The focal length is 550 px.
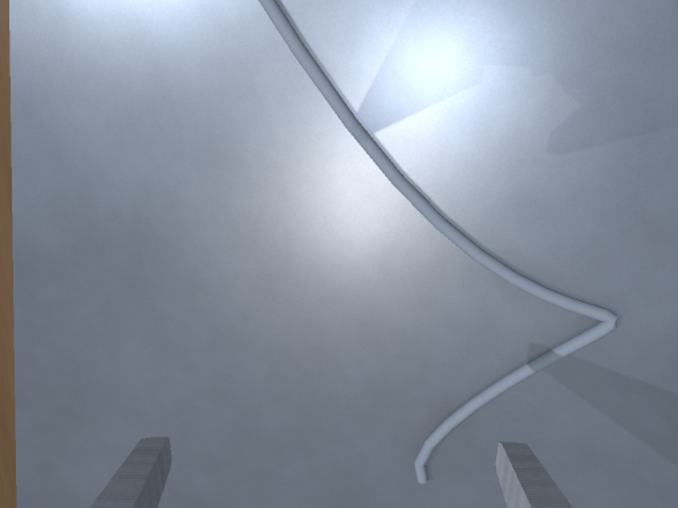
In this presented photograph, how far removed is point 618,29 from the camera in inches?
7.27

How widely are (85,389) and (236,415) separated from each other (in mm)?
83

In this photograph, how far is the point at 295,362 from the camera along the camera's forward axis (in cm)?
25.8

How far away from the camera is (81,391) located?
0.290m

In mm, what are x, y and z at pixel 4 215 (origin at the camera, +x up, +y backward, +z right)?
(18, -259, -159)

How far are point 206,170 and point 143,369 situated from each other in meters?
0.112

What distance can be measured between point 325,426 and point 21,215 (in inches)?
6.89

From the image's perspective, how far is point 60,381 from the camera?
0.952ft

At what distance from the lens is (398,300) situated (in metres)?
0.237

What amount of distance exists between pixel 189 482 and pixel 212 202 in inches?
6.37

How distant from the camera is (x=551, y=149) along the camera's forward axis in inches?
7.98

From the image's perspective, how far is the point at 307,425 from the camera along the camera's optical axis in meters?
0.271

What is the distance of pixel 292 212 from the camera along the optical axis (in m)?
0.230

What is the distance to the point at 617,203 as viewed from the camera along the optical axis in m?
0.206

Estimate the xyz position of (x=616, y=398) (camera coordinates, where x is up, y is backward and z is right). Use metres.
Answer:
(-0.061, -0.236, 0.116)

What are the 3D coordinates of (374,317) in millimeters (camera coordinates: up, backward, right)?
(-28, -242, 16)
